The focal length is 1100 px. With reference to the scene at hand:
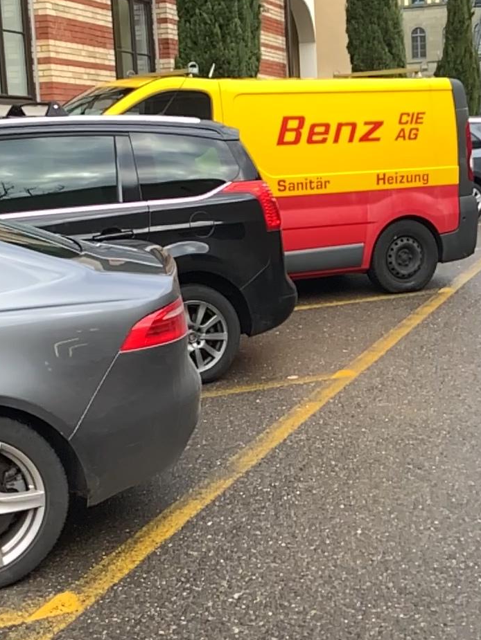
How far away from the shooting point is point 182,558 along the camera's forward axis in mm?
4033

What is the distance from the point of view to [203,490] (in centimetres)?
472

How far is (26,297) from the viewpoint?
398 cm

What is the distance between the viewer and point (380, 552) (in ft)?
13.1

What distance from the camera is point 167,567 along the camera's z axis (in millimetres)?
3947

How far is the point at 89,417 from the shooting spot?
3925 millimetres

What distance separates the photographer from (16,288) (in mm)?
4105
